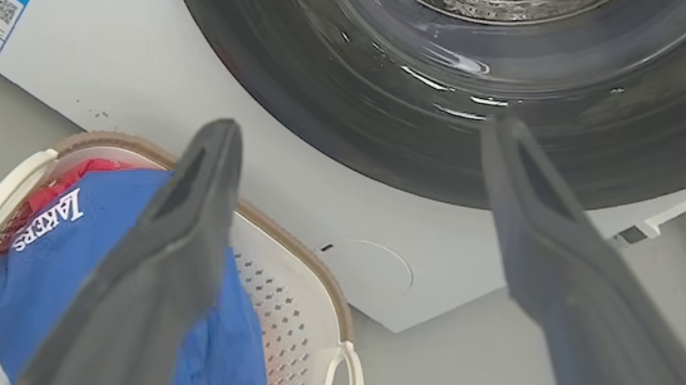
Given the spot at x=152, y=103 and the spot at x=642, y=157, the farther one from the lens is the spot at x=152, y=103.
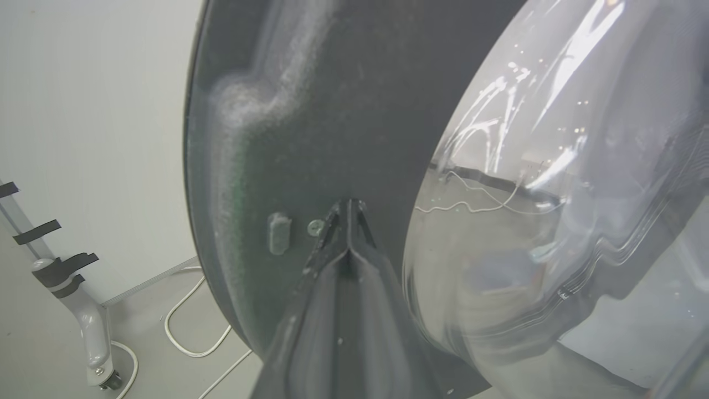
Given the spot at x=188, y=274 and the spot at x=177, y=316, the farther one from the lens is the spot at x=188, y=274.
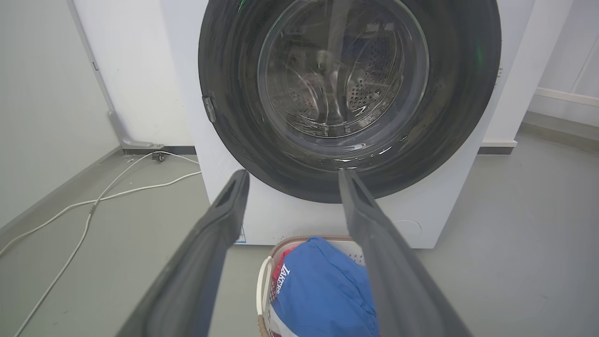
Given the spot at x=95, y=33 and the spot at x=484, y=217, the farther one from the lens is the spot at x=95, y=33.
